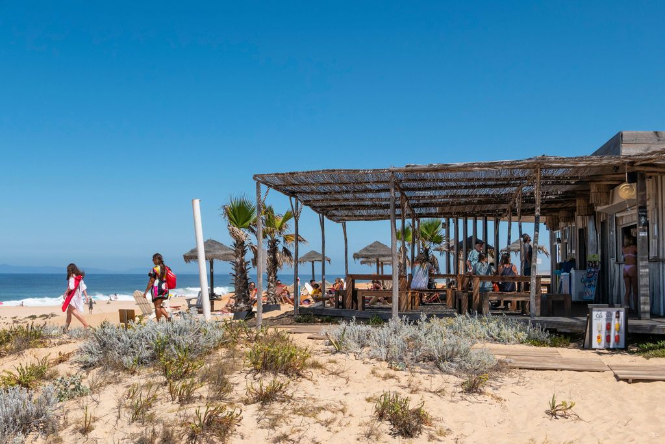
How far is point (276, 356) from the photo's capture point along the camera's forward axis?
6344 mm

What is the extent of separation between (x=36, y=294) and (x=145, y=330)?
5786 centimetres

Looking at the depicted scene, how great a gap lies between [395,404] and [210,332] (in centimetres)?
326

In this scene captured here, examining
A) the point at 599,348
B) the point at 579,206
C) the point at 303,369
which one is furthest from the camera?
the point at 579,206

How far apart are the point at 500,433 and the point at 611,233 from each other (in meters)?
8.06

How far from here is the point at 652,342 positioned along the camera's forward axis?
323 inches

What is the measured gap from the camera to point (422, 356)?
7039mm

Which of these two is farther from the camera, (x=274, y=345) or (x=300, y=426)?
(x=274, y=345)

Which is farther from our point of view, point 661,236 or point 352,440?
point 661,236

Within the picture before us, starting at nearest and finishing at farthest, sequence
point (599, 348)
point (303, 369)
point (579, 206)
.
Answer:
point (303, 369)
point (599, 348)
point (579, 206)

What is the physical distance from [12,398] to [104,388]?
975 mm

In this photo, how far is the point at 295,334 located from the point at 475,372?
359 cm

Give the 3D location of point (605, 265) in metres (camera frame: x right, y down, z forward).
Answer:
(6.10, 0.96, 12.02)

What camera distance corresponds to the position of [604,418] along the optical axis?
17.6 ft

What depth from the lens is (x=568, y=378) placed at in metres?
6.42

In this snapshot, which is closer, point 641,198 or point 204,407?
point 204,407

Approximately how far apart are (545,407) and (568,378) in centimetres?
102

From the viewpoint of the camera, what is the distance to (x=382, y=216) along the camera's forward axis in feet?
46.9

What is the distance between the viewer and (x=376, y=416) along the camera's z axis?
5.36 m

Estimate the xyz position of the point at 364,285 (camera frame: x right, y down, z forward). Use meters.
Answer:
(2.32, 4.58, 38.91)

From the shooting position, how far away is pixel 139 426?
203 inches

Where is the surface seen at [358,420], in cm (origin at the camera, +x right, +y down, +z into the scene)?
(25, 196, 533)

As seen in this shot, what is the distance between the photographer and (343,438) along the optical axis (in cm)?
501
